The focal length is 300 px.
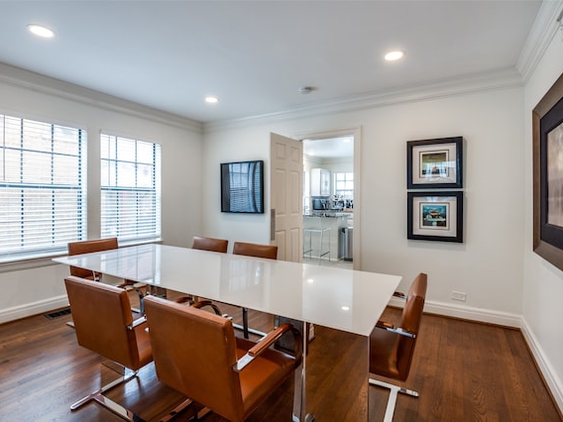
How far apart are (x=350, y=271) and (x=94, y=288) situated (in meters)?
1.54

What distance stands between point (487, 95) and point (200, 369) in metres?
3.54

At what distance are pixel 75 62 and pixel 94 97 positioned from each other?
86 centimetres

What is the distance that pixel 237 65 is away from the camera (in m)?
2.89

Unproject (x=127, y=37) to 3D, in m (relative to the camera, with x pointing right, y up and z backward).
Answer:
(-1.21, 1.37, -2.37)

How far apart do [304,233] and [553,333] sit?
4.78 meters

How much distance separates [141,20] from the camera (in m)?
2.15

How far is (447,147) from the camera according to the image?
3262 millimetres

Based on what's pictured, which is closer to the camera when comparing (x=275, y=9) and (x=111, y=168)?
(x=275, y=9)

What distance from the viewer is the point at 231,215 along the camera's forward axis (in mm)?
4898

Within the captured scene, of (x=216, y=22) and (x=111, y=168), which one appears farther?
(x=111, y=168)

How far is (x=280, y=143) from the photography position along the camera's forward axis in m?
3.78

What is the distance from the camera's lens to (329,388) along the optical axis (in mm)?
2019

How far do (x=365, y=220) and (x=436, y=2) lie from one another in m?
2.29

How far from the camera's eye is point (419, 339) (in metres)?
2.82

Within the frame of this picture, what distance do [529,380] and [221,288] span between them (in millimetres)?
2251

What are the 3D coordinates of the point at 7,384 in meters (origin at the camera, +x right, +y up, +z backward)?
(-1.86, -1.18, -2.02)

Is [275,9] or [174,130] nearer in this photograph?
[275,9]

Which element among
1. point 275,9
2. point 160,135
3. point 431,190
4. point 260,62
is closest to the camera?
point 275,9

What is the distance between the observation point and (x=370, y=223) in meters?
3.73

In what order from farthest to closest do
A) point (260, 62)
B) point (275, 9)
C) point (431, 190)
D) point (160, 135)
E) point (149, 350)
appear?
point (160, 135) → point (431, 190) → point (260, 62) → point (275, 9) → point (149, 350)

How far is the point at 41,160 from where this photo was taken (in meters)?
3.23

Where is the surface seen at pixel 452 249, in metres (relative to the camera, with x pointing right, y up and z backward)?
(1.83, -0.41, -3.31)
